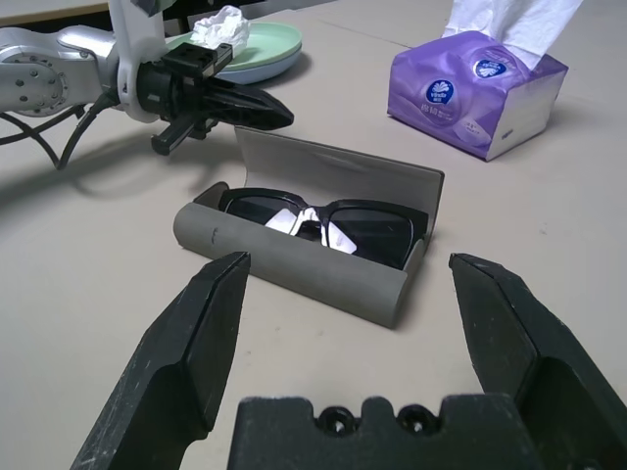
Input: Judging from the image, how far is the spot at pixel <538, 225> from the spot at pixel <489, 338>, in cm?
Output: approx 20.7 centimeters
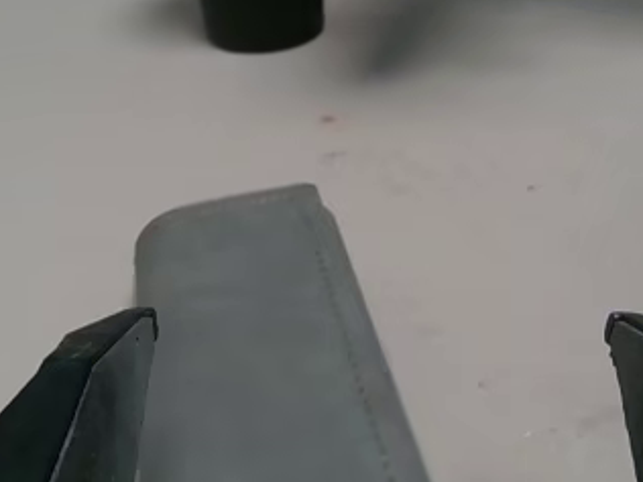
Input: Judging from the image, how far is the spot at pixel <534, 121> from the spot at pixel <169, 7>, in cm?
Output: approx 23.0 centimeters
